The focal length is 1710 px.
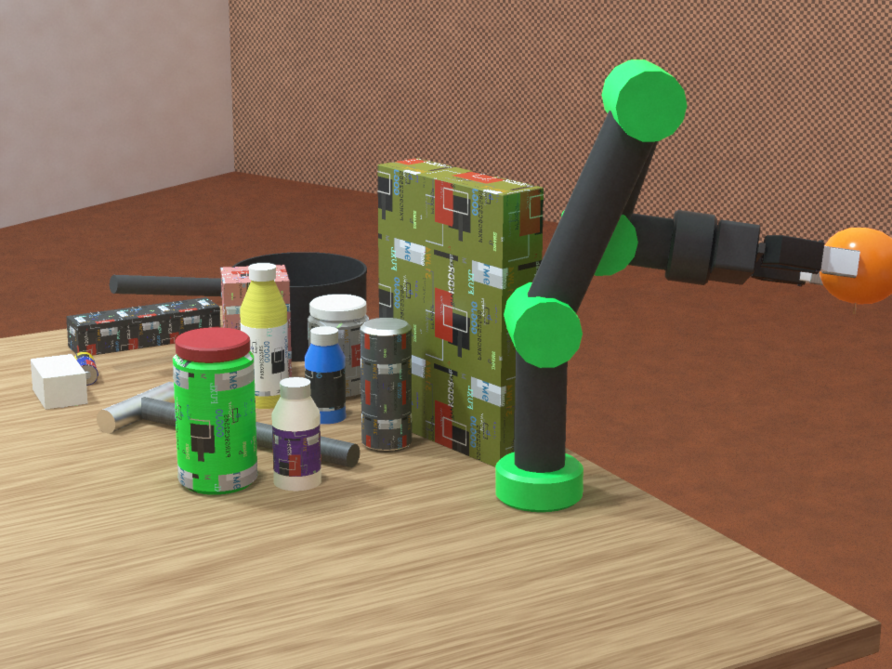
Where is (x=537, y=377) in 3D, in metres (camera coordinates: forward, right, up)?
(1.612, 0.086, -0.041)

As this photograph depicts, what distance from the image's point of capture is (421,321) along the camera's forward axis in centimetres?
179.4

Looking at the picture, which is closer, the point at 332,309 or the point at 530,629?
the point at 530,629

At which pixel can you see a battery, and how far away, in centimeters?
(87, 366), 198.6 centimeters

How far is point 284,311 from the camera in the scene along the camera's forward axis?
1901 mm

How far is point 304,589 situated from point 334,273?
2.593 ft

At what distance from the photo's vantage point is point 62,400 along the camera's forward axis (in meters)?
1.917

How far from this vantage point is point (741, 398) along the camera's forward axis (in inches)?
151.92

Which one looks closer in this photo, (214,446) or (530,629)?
(530,629)

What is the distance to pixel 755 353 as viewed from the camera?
4.175 metres

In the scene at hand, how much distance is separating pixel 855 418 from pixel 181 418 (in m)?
2.371

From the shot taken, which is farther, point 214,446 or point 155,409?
point 155,409

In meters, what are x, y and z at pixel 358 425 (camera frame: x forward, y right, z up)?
(1.867, -0.096, -0.099)

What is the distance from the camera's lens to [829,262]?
5.208 feet

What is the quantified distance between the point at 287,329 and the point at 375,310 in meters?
2.557

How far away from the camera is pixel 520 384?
1.625 meters

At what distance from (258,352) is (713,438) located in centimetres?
189.2

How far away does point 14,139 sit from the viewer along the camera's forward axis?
17.653 ft
